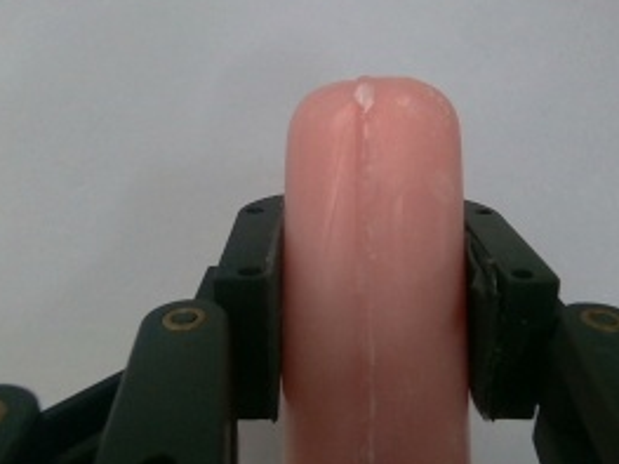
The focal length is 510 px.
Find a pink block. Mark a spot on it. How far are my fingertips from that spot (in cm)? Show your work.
Where the fingertips would meet: at (354, 230), depth ≈ 10.8 cm
Pink block: at (375, 326), depth ≈ 7.4 cm
Forward = object depth - fingertip depth = 7.4 - 10.8 = -3.4 cm
Right of the fingertips ≈ 0.2 cm
Down from the fingertips ≈ 1.5 cm
Distance = √(forward² + right² + down²) = √((-3.4)² + 0.2² + 1.5²) = 3.7 cm
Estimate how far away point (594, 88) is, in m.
0.155
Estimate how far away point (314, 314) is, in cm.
7.8
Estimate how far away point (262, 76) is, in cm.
14.1
